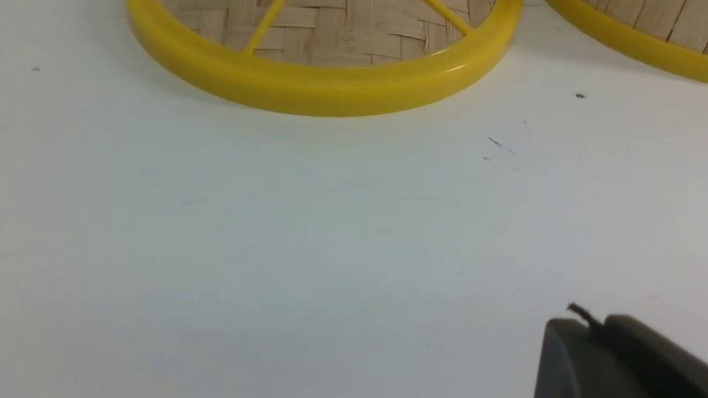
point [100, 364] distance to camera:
224 mm.
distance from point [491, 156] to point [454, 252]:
62 mm.
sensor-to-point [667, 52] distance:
366 mm.
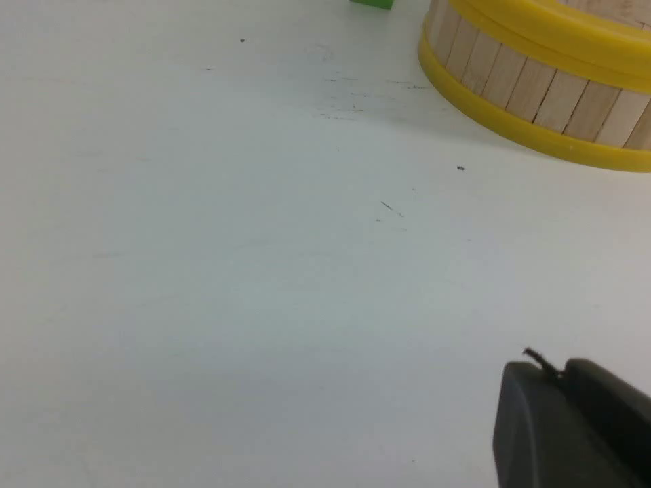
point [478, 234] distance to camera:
314 mm.
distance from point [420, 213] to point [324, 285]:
76 mm.
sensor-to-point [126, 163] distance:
311 mm.
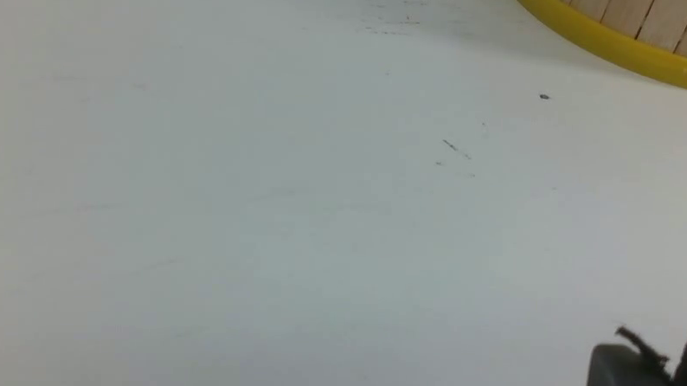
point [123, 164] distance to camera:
285 mm.
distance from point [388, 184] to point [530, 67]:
114 mm.
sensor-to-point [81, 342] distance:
231 mm.
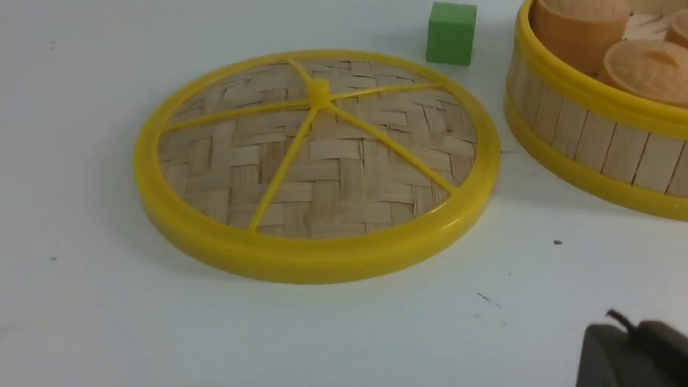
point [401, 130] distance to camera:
386 mm.
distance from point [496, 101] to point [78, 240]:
288 mm.
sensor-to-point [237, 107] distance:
406 mm.
